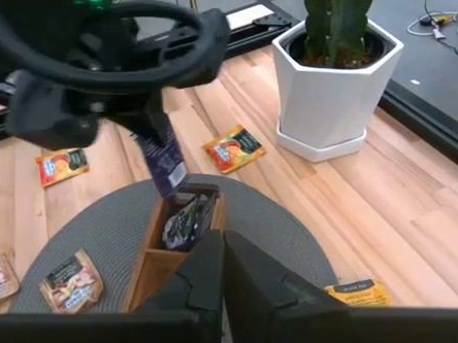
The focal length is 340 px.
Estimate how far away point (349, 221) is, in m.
0.394
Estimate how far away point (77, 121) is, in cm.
18.5
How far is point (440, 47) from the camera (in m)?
1.972
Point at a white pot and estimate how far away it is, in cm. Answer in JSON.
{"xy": [329, 97], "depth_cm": 38.0}
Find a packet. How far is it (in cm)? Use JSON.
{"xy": [234, 148], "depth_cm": 49.7}
